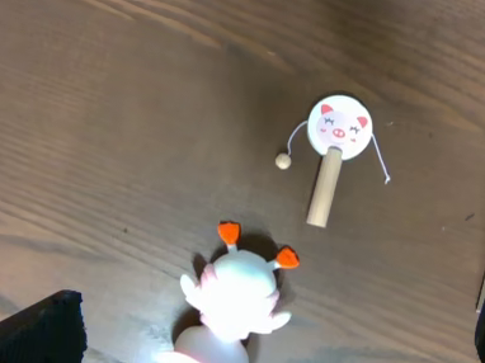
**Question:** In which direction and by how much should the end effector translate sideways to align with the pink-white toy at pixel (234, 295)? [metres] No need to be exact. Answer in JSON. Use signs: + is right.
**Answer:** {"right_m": -0.03}

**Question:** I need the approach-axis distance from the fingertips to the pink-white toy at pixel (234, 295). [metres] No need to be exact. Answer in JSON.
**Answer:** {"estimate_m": 0.13}

